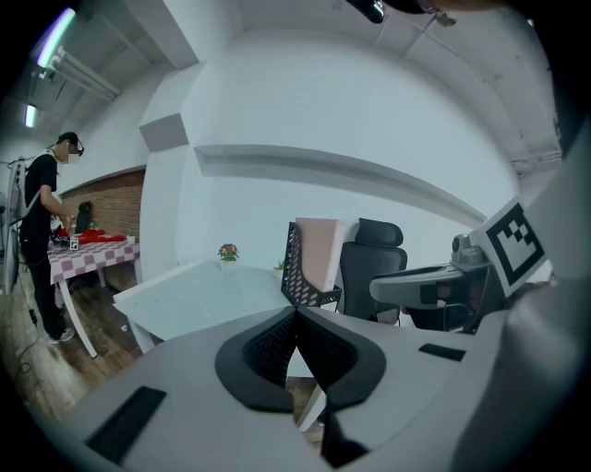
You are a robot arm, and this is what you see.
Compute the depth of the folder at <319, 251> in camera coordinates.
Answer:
0.405 metres
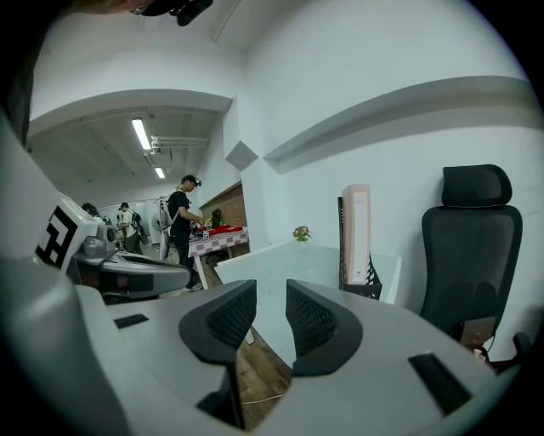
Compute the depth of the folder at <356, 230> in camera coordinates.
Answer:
0.211 metres
